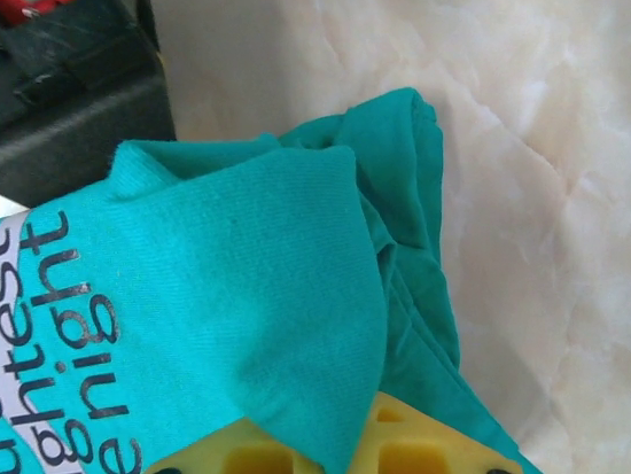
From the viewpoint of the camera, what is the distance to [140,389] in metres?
0.117

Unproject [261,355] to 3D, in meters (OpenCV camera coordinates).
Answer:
(-0.008, 0.016, 0.063)

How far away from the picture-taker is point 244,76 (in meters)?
0.183

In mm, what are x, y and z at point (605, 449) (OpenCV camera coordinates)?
(134, 98, 199)

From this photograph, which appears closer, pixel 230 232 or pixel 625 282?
pixel 230 232

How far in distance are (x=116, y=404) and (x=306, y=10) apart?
0.157 m

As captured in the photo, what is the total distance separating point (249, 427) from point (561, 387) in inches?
6.90

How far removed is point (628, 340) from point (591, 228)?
55mm

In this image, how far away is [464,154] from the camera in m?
0.188

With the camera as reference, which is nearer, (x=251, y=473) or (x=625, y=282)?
(x=251, y=473)

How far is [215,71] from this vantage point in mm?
182

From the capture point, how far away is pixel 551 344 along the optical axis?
0.639 ft

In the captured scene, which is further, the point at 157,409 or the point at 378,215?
the point at 378,215

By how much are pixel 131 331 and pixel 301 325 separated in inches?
2.69

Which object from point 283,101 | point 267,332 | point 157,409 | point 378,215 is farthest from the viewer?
point 283,101

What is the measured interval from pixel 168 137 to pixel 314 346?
90 mm

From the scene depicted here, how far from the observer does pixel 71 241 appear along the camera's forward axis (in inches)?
4.68

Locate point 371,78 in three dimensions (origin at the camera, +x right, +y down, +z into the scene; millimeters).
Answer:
(23, -65, 185)

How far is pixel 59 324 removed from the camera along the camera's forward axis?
0.122 metres

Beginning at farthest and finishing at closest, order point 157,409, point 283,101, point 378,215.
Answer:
point 283,101, point 378,215, point 157,409

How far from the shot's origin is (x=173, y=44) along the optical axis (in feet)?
0.594

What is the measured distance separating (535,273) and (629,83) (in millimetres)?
92

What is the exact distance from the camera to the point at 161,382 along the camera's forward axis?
11.5cm
